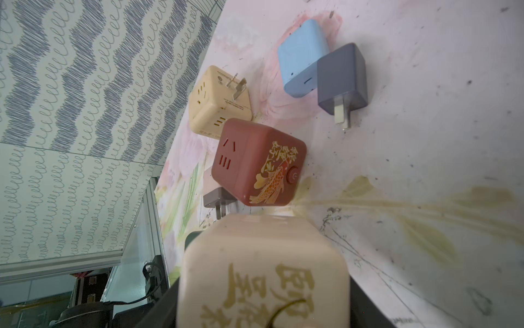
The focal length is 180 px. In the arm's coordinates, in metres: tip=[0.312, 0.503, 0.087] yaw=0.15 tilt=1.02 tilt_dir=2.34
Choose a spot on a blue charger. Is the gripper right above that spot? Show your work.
Blue charger: at (303, 56)
Going straight down, the gripper lands at: (321, 251)
Gap right in the picture ≈ 0.015 m (measured in the arm's xy plane; from this camera angle, the point appears left of the landing spot)
Gap up in the picture ≈ 0.141 m
Picture right, in the arm's axes = (cos(yaw), sin(yaw)) = (cos(0.15), sin(0.15)) = (0.989, 0.149)
Picture up, in the arm's axes = (-sin(yaw), cos(yaw)) = (-0.149, 0.989)
Move = gap right × picture right + gap up × picture up = 0.015 × (0.989, 0.149) + 0.141 × (-0.149, 0.989) = (-0.006, 0.142) m
New position = tip + move = (0.312, 0.503) + (-0.006, 0.142) = (0.306, 0.645) m
Length of the move = √((-0.006)² + 0.142²) = 0.142 m
Lined up (within 0.02 m)? 0.142 ≥ 0.02, so no
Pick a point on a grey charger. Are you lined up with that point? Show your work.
Grey charger: at (343, 77)
Going straight down, the gripper lands at: (321, 251)
Gap right in the picture ≈ 0.042 m
Gap up in the picture ≈ 0.107 m
Picture right, in the arm's axes = (cos(yaw), sin(yaw)) = (cos(0.15), sin(0.15)) = (0.989, 0.149)
Picture up, in the arm's axes = (-sin(yaw), cos(yaw)) = (-0.149, 0.989)
Move = gap right × picture right + gap up × picture up = 0.042 × (0.989, 0.149) + 0.107 × (-0.149, 0.989) = (0.026, 0.112) m
New position = tip + move = (0.312, 0.503) + (0.026, 0.112) = (0.338, 0.615) m
Length of the move = √(0.026² + 0.112²) = 0.115 m
Lined up (within 0.02 m)? 0.115 ≥ 0.02, so no
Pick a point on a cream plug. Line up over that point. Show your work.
Cream plug: at (263, 269)
Going straight down, the gripper lands at: (321, 251)
Gap right in the picture ≈ 0.029 m (measured in the arm's xy plane; from this camera angle, the point appears left of the landing spot)
Gap up in the picture ≈ 0.007 m (measured in the arm's xy plane; from this camera angle, the point appears below the landing spot)
Picture right, in the arm's axes = (cos(yaw), sin(yaw)) = (cos(0.15), sin(0.15)) = (0.989, 0.149)
Picture up, in the arm's axes = (-sin(yaw), cos(yaw)) = (-0.149, 0.989)
Move = gap right × picture right + gap up × picture up = 0.029 × (0.989, 0.149) + 0.007 × (-0.149, 0.989) = (0.028, 0.011) m
New position = tip + move = (0.312, 0.503) + (0.028, 0.011) = (0.340, 0.514) m
Length of the move = √(0.028² + 0.011²) = 0.030 m
Lined up before moving (within 0.02 m)? 0.030 ≥ 0.02, so no
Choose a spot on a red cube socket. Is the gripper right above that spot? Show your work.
Red cube socket: at (258, 161)
Going straight down, the gripper lands at: (321, 251)
Gap right in the picture ≈ -0.014 m
Gap up in the picture ≈ 0.058 m
Picture right, in the arm's axes = (cos(yaw), sin(yaw)) = (cos(0.15), sin(0.15)) = (0.989, 0.149)
Picture up, in the arm's axes = (-sin(yaw), cos(yaw)) = (-0.149, 0.989)
Move = gap right × picture right + gap up × picture up = -0.014 × (0.989, 0.149) + 0.058 × (-0.149, 0.989) = (-0.022, 0.055) m
New position = tip + move = (0.312, 0.503) + (-0.022, 0.055) = (0.290, 0.558) m
Length of the move = √((-0.022)² + 0.055²) = 0.059 m
Lined up (within 0.02 m)? 0.059 ≥ 0.02, so no
